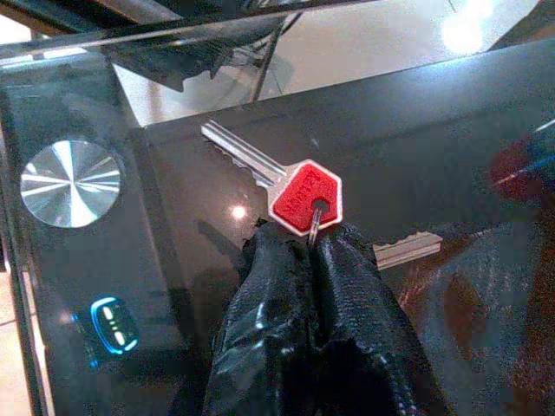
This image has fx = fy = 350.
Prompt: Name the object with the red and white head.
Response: It is a metal key.

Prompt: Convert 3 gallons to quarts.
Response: 3 gallons is equal to 12 quarts.

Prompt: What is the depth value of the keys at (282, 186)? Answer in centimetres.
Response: 10.2 cm

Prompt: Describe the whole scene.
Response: Black gripper fingers are at a set of keys on a dark, glossy surface, with one key's red and white head showing between the fingertips. A shiny round metal disc and a small glowing blue-and-white shape are on the left. A pale floor and some dark items can be seen beyond the surface's edge.

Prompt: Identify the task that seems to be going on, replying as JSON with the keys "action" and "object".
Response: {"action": "grasping or placing", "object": "keys"}

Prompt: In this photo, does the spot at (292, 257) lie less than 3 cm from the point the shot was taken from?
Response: No

